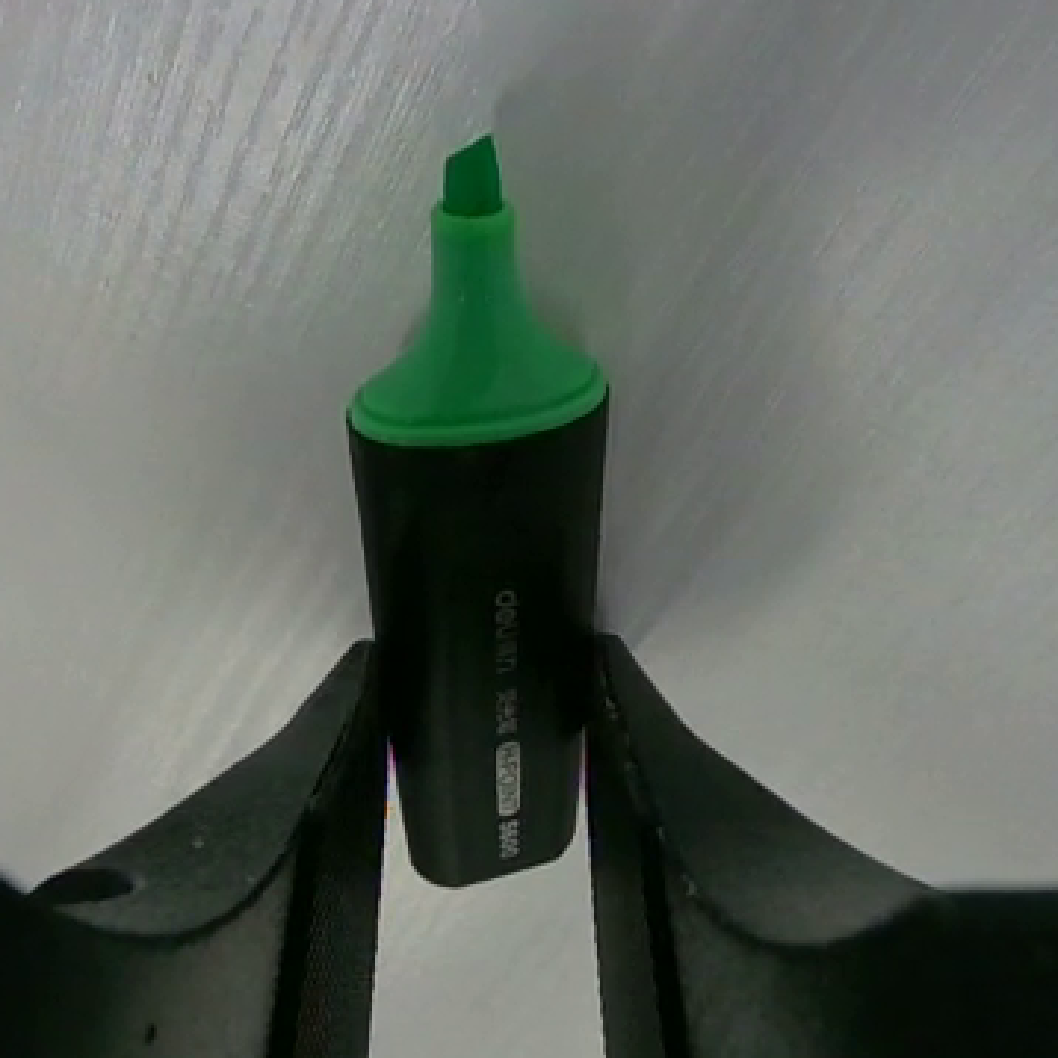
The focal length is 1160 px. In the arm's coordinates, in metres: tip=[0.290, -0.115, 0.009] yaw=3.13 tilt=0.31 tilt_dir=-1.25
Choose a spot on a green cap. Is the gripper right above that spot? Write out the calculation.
Green cap: at (489, 376)
Spot straight below the gripper: (482, 661)
Gap right in the image ~ 0.002 m
Gap up in the image ~ 0.045 m
Image right, in the arm's axes = (cos(yaw), sin(yaw)) = (cos(3.13), sin(3.13)) = (-1.000, 0.012)
Image up, in the arm's axes = (-sin(yaw), cos(yaw)) = (-0.012, -1.000)
Move = gap right * image right + gap up * image up = 0.002 * (-1.000, 0.012) + 0.045 * (-0.012, -1.000) = (-0.003, -0.045) m
Target = tip + move = (0.290, -0.115) + (-0.003, -0.045) = (0.287, -0.160) m
Distance to move = sqrt((-0.003)**2 + (-0.045)**2) = 0.045 m
Lined up (within 0.02 m)? 0.045 >= 0.02, so no
